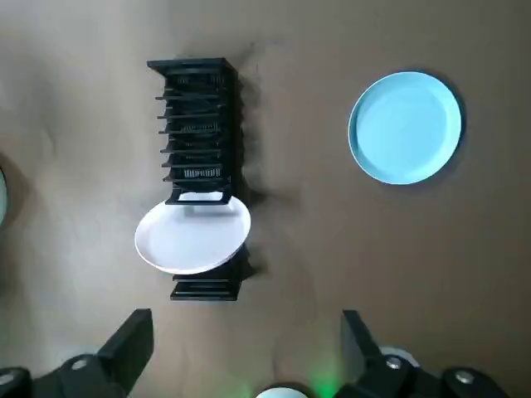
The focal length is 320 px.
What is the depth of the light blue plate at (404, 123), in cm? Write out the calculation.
Actual size: about 18.5 cm
Edges: (363, 169), (445, 87)
Size in the image = sqrt((445 - 363)^2 + (169 - 87)^2) = 116 px
Distance = focal length * actual size / size in the image = 320 * 18.5 / 116 = 51.0 cm
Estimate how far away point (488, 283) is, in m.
0.602
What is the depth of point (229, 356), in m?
0.674
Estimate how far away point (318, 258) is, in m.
0.614
